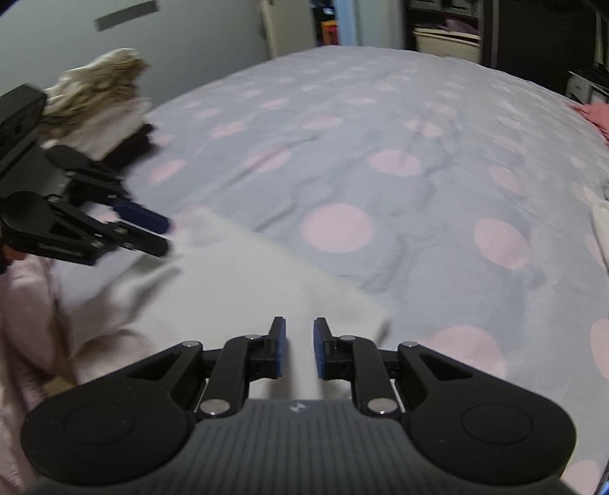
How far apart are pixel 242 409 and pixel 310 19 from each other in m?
3.07

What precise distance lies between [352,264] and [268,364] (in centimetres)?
18.2

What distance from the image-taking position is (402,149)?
39.4cm

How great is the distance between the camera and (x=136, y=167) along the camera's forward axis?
0.49 m

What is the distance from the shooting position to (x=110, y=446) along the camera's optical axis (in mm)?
37

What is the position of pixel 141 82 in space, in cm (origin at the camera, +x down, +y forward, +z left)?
(-108.0, 131.9, 97.8)

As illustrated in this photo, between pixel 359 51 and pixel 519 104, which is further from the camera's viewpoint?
pixel 359 51

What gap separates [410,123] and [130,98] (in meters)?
0.54

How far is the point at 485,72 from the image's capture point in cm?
85.8

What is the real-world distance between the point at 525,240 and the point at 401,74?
75.5 cm

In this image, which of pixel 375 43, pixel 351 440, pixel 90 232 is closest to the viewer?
pixel 351 440

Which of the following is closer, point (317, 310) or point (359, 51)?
point (317, 310)

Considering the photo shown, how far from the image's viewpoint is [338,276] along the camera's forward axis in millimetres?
254

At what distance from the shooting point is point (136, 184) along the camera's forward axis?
0.44m

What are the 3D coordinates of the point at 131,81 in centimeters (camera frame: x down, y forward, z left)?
(-32.9, 39.1, 31.5)

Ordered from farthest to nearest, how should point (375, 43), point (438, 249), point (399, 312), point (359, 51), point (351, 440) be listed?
point (375, 43) → point (359, 51) → point (438, 249) → point (399, 312) → point (351, 440)

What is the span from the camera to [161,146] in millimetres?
535

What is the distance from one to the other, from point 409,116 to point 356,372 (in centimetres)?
54.9

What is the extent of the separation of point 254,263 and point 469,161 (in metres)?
0.36

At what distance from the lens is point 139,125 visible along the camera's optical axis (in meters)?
0.47

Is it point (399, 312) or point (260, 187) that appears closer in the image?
point (399, 312)

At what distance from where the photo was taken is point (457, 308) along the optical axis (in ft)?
0.71

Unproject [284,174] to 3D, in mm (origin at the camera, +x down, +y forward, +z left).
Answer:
(-111, 374, 20)
